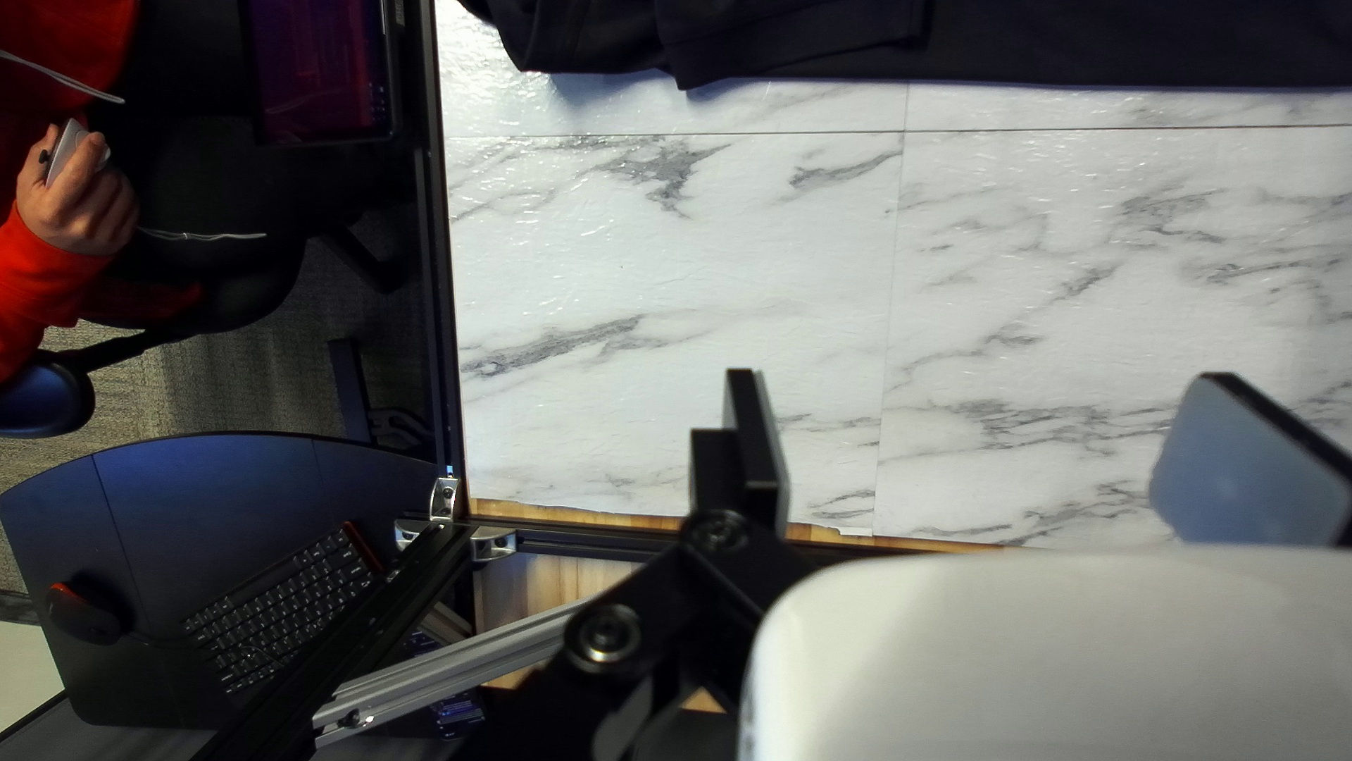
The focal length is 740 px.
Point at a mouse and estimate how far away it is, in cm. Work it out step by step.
Location: (84, 612)
Edge pixels: (46, 596), (116, 641)
Size in the image = sqrt((116 - 46)**2 + (641 - 596)**2) = 83 px
True size ~ 9.8 cm
Depth = focal length * true size / size in the image = 740 * 9.8 / 83 = 87.4 cm
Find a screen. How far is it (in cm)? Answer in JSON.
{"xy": [316, 84], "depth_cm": 55.2}
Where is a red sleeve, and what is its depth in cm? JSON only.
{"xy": [36, 287], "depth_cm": 71.1}
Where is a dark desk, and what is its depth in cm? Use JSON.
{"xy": [182, 495], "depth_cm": 86.7}
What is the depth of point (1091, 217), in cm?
45.7
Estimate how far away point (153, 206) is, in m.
0.898
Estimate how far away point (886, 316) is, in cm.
49.3
